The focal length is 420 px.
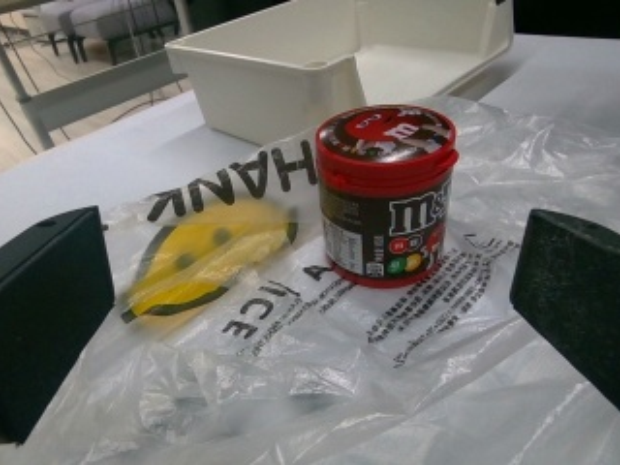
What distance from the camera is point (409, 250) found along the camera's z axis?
20.5cm

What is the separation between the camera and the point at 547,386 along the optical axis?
16.7 centimetres

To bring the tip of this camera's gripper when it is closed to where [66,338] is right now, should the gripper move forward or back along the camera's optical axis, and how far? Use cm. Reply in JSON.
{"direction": "back", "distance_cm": 3.6}

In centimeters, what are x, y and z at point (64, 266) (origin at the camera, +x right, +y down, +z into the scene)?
(-4.6, 0.6, 7.6)

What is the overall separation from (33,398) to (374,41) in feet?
1.845

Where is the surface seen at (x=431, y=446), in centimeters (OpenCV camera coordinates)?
(4.3, 7.7, 15.2)

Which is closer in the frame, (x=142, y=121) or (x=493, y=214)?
(x=493, y=214)

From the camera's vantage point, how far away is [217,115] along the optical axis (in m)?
0.385

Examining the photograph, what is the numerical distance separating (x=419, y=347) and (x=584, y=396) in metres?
0.061

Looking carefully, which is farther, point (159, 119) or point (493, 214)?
point (159, 119)

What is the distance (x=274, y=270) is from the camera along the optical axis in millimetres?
235

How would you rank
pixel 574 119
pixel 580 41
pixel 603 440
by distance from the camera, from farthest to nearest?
pixel 580 41, pixel 574 119, pixel 603 440

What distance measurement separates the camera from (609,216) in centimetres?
24.7

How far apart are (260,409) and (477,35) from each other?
461 millimetres

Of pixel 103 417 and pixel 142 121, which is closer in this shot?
pixel 103 417

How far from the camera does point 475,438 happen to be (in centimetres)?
15.4

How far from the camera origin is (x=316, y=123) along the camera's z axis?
0.300 m

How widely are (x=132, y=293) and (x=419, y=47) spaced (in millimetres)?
451

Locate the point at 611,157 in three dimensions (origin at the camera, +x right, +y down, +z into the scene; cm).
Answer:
(20.2, -5.0, 29.4)

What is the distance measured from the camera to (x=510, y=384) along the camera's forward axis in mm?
169

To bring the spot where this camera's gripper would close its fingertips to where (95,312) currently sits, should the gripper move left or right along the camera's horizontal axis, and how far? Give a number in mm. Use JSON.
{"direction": "left", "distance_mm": 48}

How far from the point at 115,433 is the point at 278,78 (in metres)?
0.235

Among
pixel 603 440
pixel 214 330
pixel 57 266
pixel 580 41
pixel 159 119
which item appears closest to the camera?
pixel 57 266

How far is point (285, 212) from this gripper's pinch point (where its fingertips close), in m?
0.137

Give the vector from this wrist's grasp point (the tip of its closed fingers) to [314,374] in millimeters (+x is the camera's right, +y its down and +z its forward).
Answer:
(-1, 58, 66)

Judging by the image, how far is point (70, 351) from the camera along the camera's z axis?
77mm
